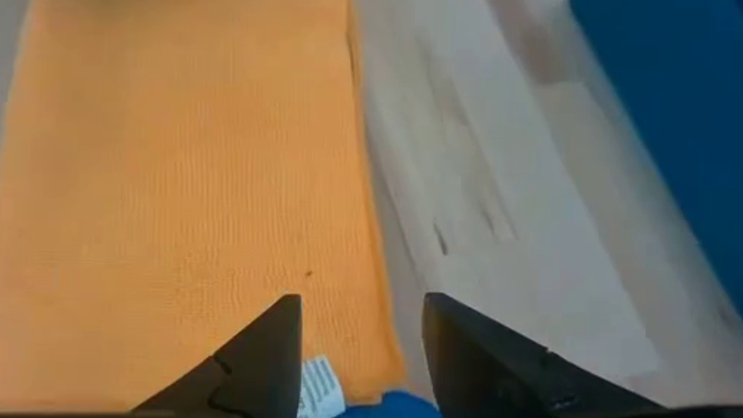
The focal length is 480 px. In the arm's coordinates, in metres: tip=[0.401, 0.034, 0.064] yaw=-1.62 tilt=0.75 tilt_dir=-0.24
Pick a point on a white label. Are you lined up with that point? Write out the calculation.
White label: at (322, 396)
Where the gripper would land if lowered vertically: (310, 346)
Error right in the picture ≈ 0.004 m
Error up in the picture ≈ -0.017 m
Picture right, in the arm's axes = (cos(yaw), sin(yaw)) = (cos(-1.62), sin(-1.62)) = (-0.049, -0.999)
Picture up, in the arm's axes = (-sin(yaw), cos(yaw)) = (0.999, -0.049)
Move = error right · picture right + error up · picture up = 0.004 · (-0.049, -0.999) + (-0.017) · (0.999, -0.049) = (-0.017, -0.003) m
New position = tip + move = (0.401, 0.034) + (-0.017, -0.003) = (0.384, 0.031) m
Distance to move = √((-0.017)² + (-0.003)²) = 0.017 m
Lined up (within 0.02 m)? 0.017 < 0.02, so yes
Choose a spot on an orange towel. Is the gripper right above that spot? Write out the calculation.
Orange towel: at (182, 204)
Where the gripper would land if lowered vertically: (310, 346)
Error right in the picture ≈ -0.051 m
Error up in the picture ≈ 0.052 m
Picture right, in the arm's axes = (cos(yaw), sin(yaw)) = (cos(-1.62), sin(-1.62)) = (-0.049, -0.999)
Picture up, in the arm's axes = (-sin(yaw), cos(yaw)) = (0.999, -0.049)
Move = error right · picture right + error up · picture up = -0.051 · (-0.049, -0.999) + 0.052 · (0.999, -0.049) = (0.054, 0.048) m
New position = tip + move = (0.401, 0.034) + (0.054, 0.048) = (0.455, 0.082) m
Distance to move = √(0.054² + 0.048²) = 0.072 m
Lined up (within 0.02 m)? 0.072 ≥ 0.02, so no
